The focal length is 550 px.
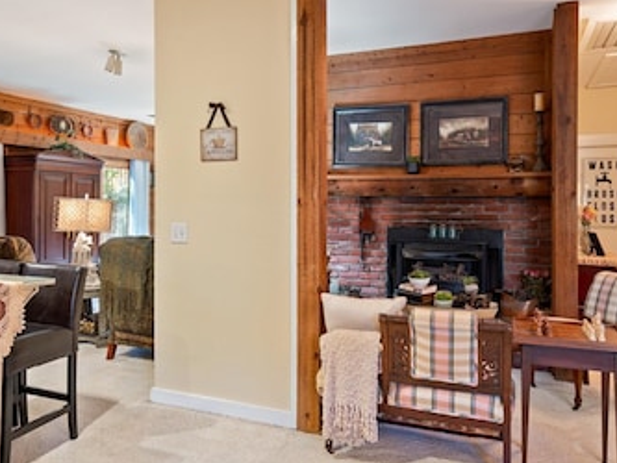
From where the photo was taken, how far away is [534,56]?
487 centimetres

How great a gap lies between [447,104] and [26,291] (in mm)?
3970

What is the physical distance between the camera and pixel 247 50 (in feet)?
10.5

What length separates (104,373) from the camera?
4065 millimetres

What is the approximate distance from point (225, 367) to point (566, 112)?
3082 millimetres

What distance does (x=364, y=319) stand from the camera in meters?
2.74

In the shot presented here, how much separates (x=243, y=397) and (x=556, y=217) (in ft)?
8.81

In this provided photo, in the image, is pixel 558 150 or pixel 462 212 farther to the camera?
pixel 462 212

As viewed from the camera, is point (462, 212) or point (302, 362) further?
point (462, 212)

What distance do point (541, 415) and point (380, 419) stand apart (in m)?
1.28

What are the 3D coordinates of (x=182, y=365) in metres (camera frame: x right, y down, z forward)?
(-0.80, 0.84, 3.42)

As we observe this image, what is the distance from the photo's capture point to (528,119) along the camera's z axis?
4897 mm

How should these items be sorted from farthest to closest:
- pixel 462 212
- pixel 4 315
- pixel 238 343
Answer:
pixel 462 212 → pixel 238 343 → pixel 4 315

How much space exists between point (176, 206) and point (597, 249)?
4923 mm

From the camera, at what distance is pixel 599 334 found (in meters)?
2.72

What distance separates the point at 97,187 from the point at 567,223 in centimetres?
554

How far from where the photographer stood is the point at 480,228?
16.7 ft

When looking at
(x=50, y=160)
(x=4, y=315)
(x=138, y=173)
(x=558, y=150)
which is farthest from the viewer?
(x=138, y=173)

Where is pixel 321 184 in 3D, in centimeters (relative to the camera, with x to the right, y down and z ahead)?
(6, -27, 310)

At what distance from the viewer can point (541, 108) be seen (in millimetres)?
4754

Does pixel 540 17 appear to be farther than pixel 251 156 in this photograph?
Yes

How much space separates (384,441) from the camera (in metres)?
2.99

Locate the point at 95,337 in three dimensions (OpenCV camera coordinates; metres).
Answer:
(-1.98, 0.98, 4.97)
